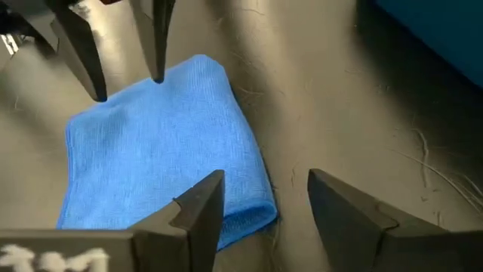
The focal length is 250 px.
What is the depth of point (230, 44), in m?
0.23
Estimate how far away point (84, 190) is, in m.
0.18
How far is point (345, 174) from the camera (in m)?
0.14
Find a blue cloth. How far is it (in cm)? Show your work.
Location: (167, 133)
Edges: (58, 219), (251, 132)
Apparent size = √((251 - 58)² + (219 - 132)²) = 212 px
Real size ≈ 15.4 cm
Depth = focal length × real size / apparent size = 250 × 15.4 / 212 = 18.2 cm
